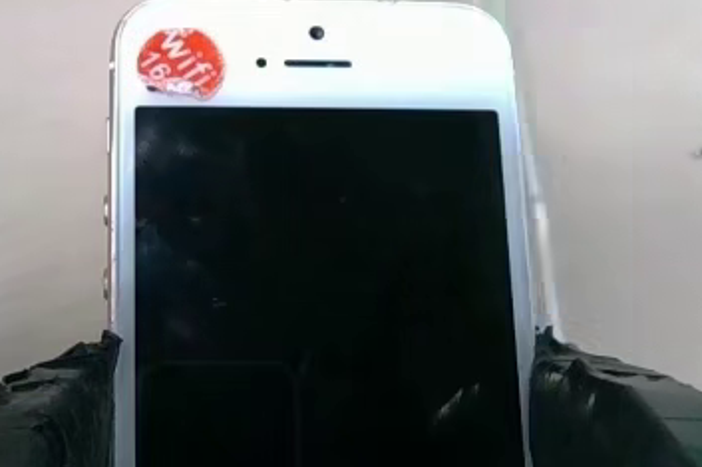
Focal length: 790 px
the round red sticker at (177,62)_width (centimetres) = 1.2
